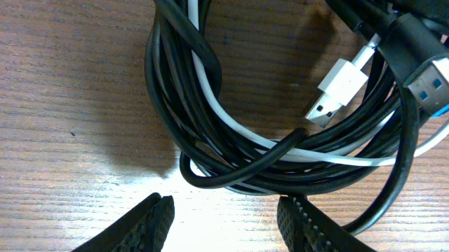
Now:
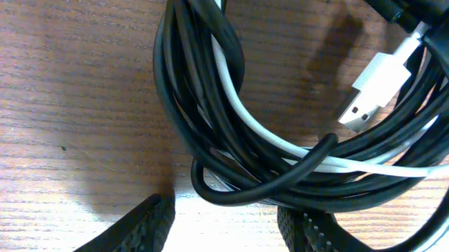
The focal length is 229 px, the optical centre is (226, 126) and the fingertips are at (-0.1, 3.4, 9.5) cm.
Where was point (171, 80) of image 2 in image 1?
[160, 83]
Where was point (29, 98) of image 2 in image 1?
[43, 91]
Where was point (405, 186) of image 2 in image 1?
[360, 174]
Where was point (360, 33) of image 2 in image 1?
[335, 31]
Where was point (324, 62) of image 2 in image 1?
[302, 58]
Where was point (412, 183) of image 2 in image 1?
[367, 171]
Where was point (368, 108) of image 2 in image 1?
[332, 106]
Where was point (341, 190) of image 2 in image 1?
[307, 177]
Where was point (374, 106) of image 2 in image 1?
[337, 104]
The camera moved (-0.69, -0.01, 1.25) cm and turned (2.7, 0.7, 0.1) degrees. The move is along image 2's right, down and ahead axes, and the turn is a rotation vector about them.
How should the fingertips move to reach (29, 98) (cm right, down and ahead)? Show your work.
Match in image 1: (43, 91)
Lens distortion: small
With the camera's turn undone = (43, 91) rotated by (-2.7, -0.7, -0.1) degrees = (39, 102)
Shift in x = 39 - 29 = 10 px
Pixels from centre = 39 - 226 = -187 px
Depth = (focal length * move right - pixels from centre * move ahead) / shift = (229 * (-0.69) - (-187) * 1.25) / 10 = (-158.01 - (-233.75)) / 10 = 75.74 / 10 = 7.6 cm
Right of the camera = (x - centre x) * depth / focal length = (29 - 226) * 7.6 / 229 = -6.5 cm
Down from the camera = (y - centre y) * depth / focal length = (98 - 126) * 7.6 / 229 = -0.9 cm
Offset = (right, down, depth) - fingertips = (-6.5, -0.9, 7.6) - (-0.1, 3.4, 9.5) = (-6.4, -4.3, -1.9) cm
Between the fingers? no
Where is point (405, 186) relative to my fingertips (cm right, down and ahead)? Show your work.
Match in image 1: (360, 174)
Lens distortion: small
With the camera's turn undone = (360, 174) rotated by (-2.7, -0.7, -0.1) degrees = (358, 185)
Shift in x = 358 - 405 = -47 px
Pixels from centre = 358 - 226 = 132 px
Depth = (focal length * move right - pixels from centre * move ahead) / shift = (229 * (-0.69) - 132 * 1.25) / (-47) = (-158.01 - 165) / (-47) = -323.01 / (-47) = 6.9 cm
Right of the camera = (x - centre x) * depth / focal length = (405 - 226) * 6.9 / 229 = 5.4 cm
Down from the camera = (y - centre y) * depth / focal length = (186 - 126) * 6.9 / 229 = 1.8 cm
Offset = (right, down, depth) - fingertips = (5.4, 1.8, 6.9) - (-0.1, 3.4, 9.5) = (5.5, -1.6, -2.6) cm
Between the fingers? no
